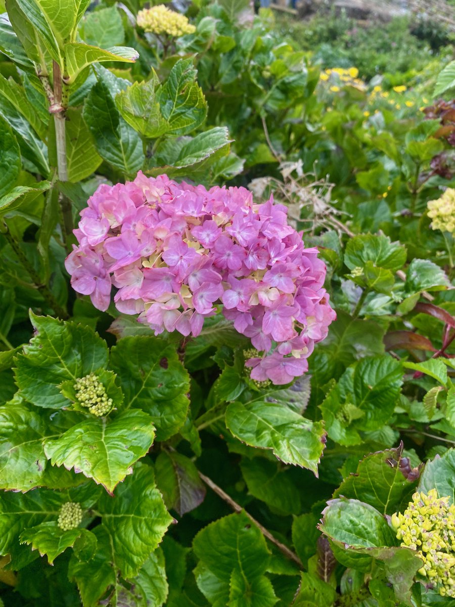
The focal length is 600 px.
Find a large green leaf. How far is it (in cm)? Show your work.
Position in the image: (134, 519)
Edge pixels: (130, 576), (139, 464)
Apparent size = √((139 - 130)² + (576 - 464)²) = 112 px
Physical size ≈ 7.9 cm
Distance = focal length × physical size / apparent size = 600 × 7.9 / 112 = 42.3 cm
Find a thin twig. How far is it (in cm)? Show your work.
Position in the image: (254, 521)
Edge pixels: (199, 472), (302, 565)
Apparent size = √((302 - 199)² + (565 - 472)²) = 139 px
Physical size ≈ 11.3 cm
Distance = focal length × physical size / apparent size = 600 × 11.3 / 139 = 48.8 cm
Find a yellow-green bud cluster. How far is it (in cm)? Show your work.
Position in the image: (164, 22)
Edge pixels: (137, 15), (195, 28)
Apparent size = √((195 - 137)² + (28 - 15)²) = 59 px
Physical size ≈ 6.1 cm
Distance = focal length × physical size / apparent size = 600 × 6.1 / 59 = 62.0 cm
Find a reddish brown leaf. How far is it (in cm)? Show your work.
Position in the image: (407, 341)
Edge pixels: (384, 338), (436, 348)
Apparent size = √((436 - 384)² + (348 - 338)²) = 53 px
Physical size ≈ 4.8 cm
Distance = focal length × physical size / apparent size = 600 × 4.8 / 53 = 54.3 cm
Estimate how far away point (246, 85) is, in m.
0.747
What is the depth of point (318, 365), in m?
0.526
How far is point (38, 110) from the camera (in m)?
0.475
